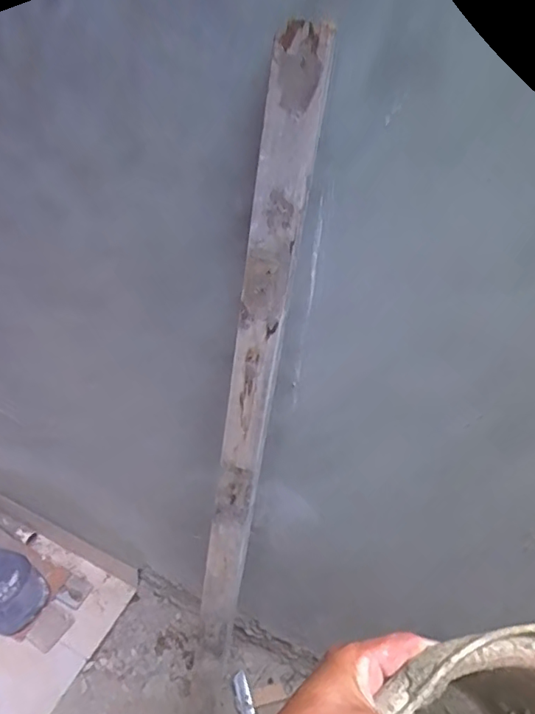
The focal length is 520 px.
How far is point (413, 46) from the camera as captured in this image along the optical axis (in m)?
0.477

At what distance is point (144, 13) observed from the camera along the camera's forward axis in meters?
0.564

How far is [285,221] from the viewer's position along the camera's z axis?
0.540 metres

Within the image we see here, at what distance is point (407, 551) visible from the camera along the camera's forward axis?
847 millimetres

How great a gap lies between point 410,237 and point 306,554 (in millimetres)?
619

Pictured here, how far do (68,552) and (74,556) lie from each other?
0.063 ft

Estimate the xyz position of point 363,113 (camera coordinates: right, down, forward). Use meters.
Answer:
(0.097, -0.245, 0.521)

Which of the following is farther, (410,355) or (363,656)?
(410,355)

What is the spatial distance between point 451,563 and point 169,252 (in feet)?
2.189

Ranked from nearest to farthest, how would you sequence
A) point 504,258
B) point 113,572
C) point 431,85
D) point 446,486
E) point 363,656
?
point 363,656 < point 431,85 < point 504,258 < point 446,486 < point 113,572

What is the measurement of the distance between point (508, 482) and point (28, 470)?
50.66 inches

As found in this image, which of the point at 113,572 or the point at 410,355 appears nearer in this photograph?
the point at 410,355

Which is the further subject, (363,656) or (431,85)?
(431,85)

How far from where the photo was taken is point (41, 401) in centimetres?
139.2

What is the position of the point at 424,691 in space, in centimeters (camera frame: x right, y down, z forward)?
(9.2, 19.6, 30.3)

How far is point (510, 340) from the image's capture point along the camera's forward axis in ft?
1.953

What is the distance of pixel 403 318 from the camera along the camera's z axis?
664 millimetres

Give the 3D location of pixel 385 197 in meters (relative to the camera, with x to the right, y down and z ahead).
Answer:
(0.131, -0.176, 0.572)

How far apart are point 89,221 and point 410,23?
588 mm

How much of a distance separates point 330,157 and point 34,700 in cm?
134.0

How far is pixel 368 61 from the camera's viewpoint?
1.619 ft

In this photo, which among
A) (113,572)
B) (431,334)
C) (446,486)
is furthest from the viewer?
(113,572)

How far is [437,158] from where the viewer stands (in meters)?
0.528
